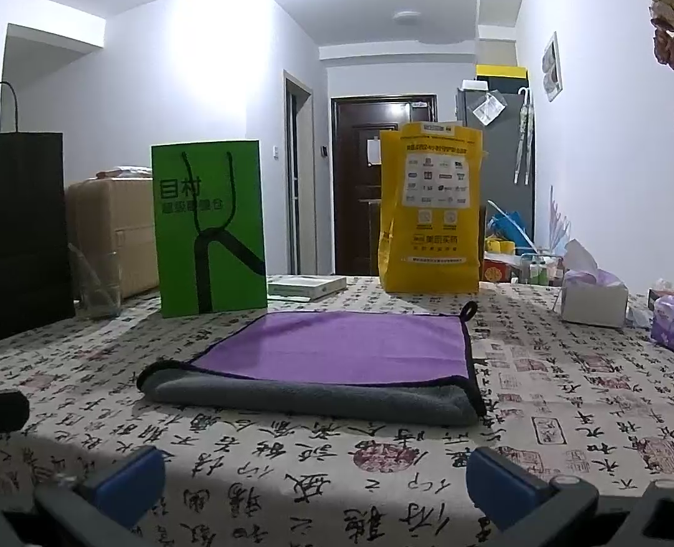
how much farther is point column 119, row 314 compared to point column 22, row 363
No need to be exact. 25 centimetres
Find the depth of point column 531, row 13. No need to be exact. 269 centimetres
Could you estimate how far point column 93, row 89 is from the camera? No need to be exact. 334 centimetres
